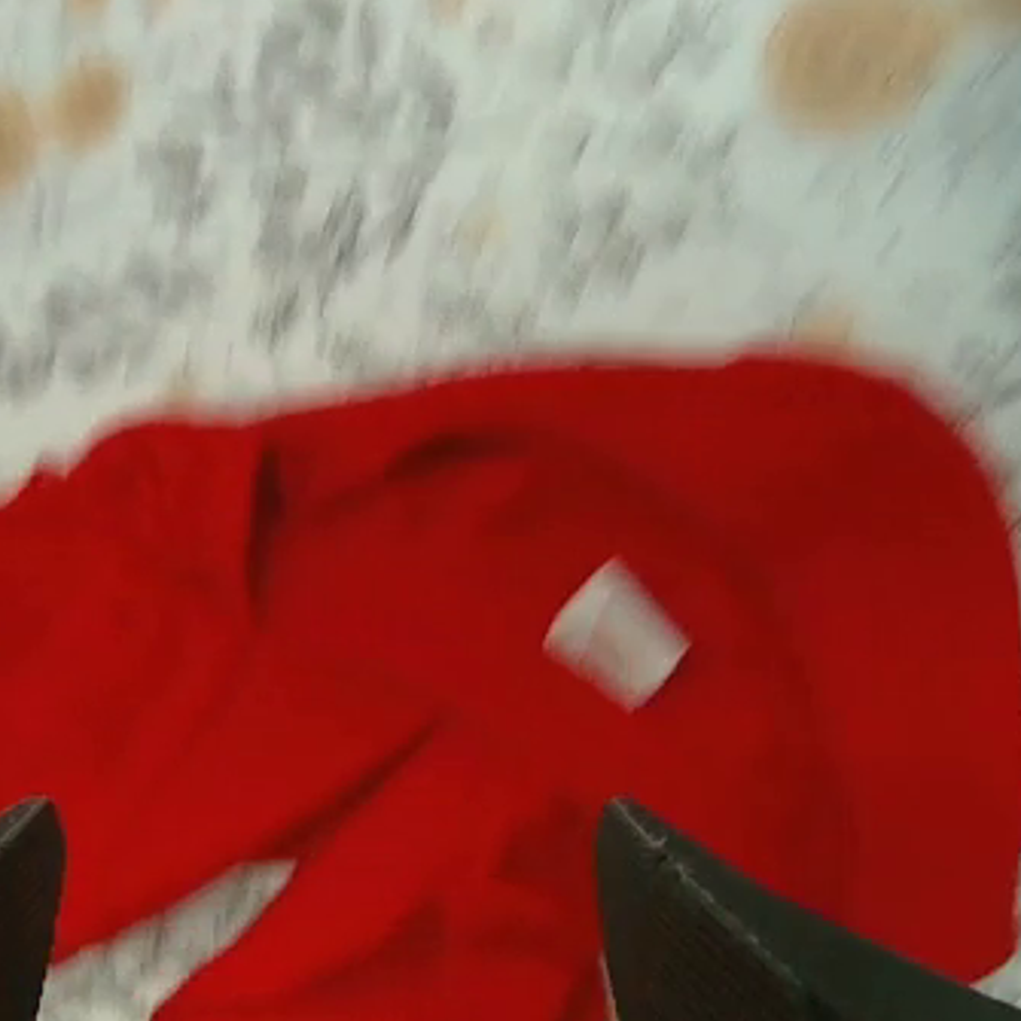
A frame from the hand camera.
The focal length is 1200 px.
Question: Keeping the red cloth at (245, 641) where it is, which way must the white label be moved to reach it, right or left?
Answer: Left.

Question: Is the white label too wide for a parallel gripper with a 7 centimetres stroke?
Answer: No.

